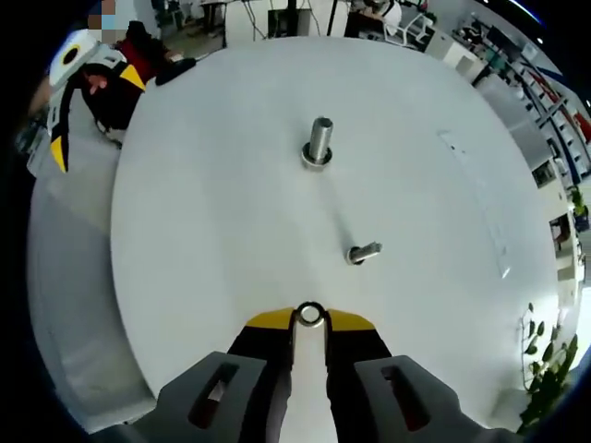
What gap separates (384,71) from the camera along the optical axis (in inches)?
12.47

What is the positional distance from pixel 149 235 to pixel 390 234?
0.283m

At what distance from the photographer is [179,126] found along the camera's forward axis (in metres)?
0.233

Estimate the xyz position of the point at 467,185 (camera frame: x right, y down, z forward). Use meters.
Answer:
(0.277, -0.068, 0.237)

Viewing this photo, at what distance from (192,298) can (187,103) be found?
311 millimetres

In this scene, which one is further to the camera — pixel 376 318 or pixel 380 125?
pixel 380 125

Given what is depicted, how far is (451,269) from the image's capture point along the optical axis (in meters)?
0.195

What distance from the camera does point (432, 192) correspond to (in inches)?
8.82

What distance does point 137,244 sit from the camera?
0.180m

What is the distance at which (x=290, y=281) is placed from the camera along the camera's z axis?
183 millimetres

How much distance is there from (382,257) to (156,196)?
0.282 m

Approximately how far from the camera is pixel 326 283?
0.604 feet

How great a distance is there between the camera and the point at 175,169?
212 mm

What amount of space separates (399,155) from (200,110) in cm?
31.0

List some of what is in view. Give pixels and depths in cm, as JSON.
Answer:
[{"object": "large bolt", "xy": [319, 140], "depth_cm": 17.7}, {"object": "small bolt", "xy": [363, 251], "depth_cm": 16.0}]

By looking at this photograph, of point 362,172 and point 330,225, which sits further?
point 362,172

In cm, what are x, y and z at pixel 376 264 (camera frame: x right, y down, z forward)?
(7.7, 4.1, 19.2)

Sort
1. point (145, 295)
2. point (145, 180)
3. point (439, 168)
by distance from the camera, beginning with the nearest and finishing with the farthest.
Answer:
point (145, 295) → point (145, 180) → point (439, 168)
